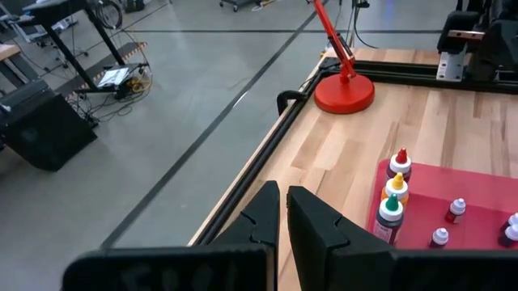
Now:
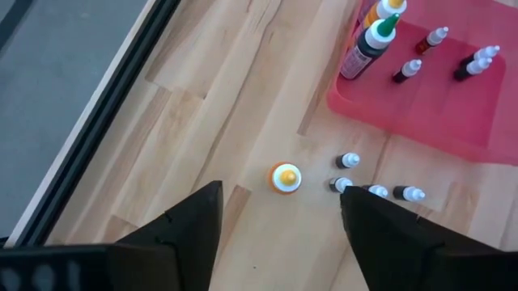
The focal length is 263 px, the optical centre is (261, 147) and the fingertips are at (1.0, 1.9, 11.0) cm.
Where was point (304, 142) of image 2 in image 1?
out of view
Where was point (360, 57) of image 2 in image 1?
[382, 229]
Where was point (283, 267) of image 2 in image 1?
out of view
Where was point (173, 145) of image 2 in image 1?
out of view
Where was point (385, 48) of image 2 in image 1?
[401, 220]
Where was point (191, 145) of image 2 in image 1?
out of view
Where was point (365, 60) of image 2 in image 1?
[387, 231]
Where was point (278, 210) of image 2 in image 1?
out of view
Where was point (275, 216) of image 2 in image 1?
out of view
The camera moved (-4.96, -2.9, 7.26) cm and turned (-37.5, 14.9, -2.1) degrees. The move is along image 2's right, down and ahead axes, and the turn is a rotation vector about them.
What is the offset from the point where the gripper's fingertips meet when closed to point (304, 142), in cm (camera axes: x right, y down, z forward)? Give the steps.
Same point in image 1: out of view, so can't triangulate
Estimated depth: about 35.2 cm
Right of the camera = (x - centre x) * depth / focal length = (304 - 261) * 35.2 / 263 = 5.8 cm
Down from the camera = (y - centre y) * depth / focal length = (142 - 147) * 35.2 / 263 = -0.7 cm
From the fingertips = (right, down, depth) - fingertips = (5.8, -0.7, 35.2) - (1.0, 1.9, 11.0) = (4.8, -2.6, 24.2) cm
Would the fingertips close on that exact spot? no
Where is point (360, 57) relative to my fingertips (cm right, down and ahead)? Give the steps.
Same point in image 1: (382, 229)
Lens distortion: small
Without the rotation = (382, 229) rotated by (37.5, -14.9, 2.1) degrees = (306, 53)
Parallax in x = 306 - 360 = -54 px
Pixels from centre = 306 - 261 = 45 px
Depth = (focal length * move right - pixels from centre * move ahead) / parallax = (263 * (-4.96) - 45 * 7.26) / (-54) = (-1304.48 - 326.7) / (-54) = -1631.18 / (-54) = 30.2 cm
Right of the camera = (x - centre x) * depth / focal length = (360 - 261) * 30.2 / 263 = 11.4 cm
Down from the camera = (y - centre y) * depth / focal length = (57 - 147) * 30.2 / 263 = -10.3 cm
From the fingertips = (right, down, depth) - fingertips = (11.4, -10.3, 30.2) - (1.0, 1.9, 11.0) = (10.4, -12.2, 19.2) cm
Would the fingertips close on that exact spot? no
